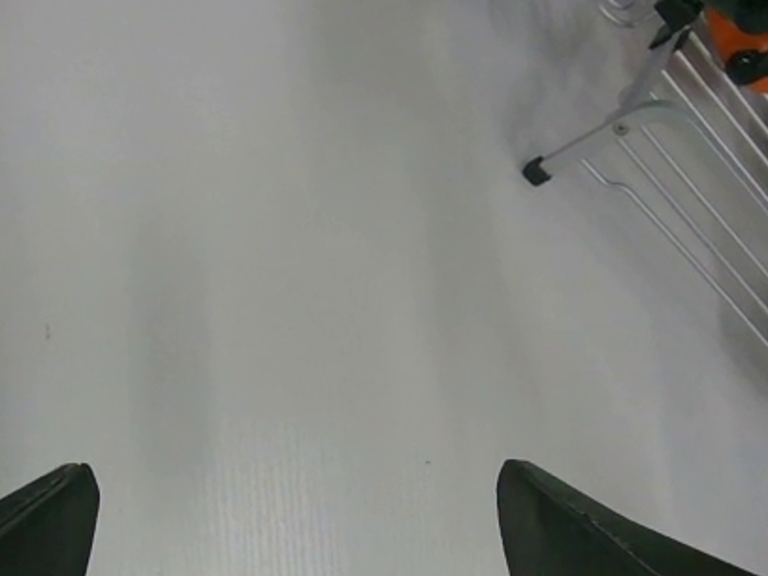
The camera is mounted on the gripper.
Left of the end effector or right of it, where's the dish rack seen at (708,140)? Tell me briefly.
right

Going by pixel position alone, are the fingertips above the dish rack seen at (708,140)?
No.

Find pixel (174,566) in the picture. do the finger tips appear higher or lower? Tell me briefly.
In the picture, the finger tips appear higher than pixel (174,566).

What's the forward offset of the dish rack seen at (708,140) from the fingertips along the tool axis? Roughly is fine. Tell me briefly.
26 centimetres ahead.

